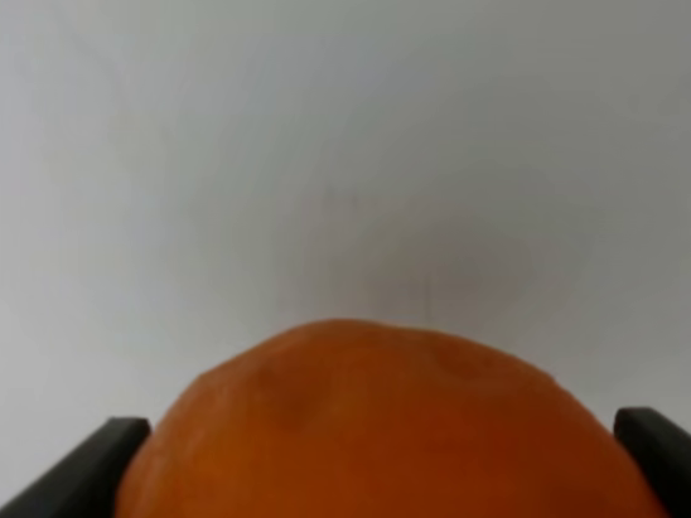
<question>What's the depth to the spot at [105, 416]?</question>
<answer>17.4 centimetres</answer>
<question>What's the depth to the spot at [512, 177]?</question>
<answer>16.1 centimetres</answer>
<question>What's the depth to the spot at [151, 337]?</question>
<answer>16.8 centimetres</answer>
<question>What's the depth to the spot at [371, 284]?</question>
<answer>16.7 centimetres</answer>
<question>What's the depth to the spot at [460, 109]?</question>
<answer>15.5 centimetres</answer>
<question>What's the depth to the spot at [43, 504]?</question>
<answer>9.2 centimetres</answer>
